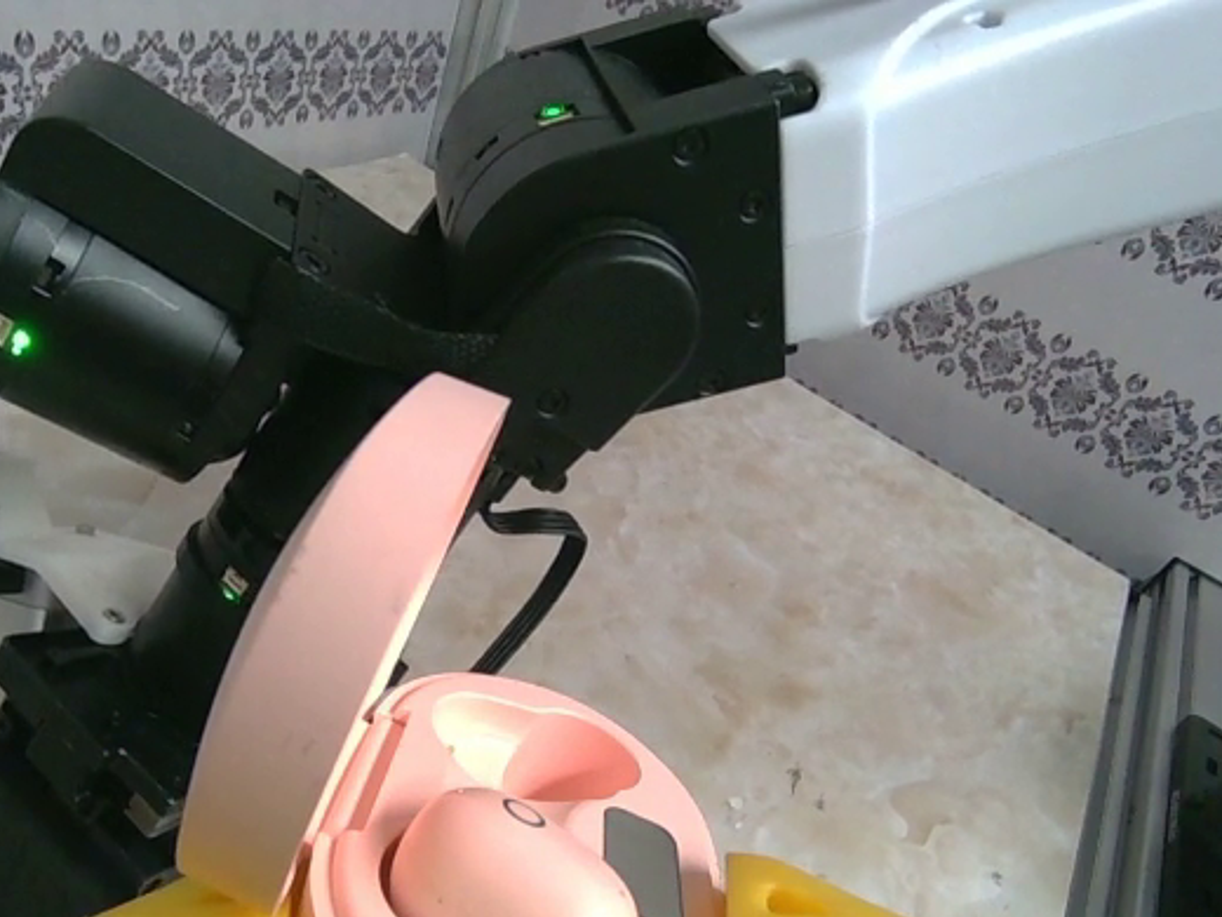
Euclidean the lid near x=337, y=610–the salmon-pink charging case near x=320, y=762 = 0.4 in
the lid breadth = 0.4 in
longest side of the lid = 1.9 in
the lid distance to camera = 2.7 in
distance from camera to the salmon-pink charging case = 2.6 in
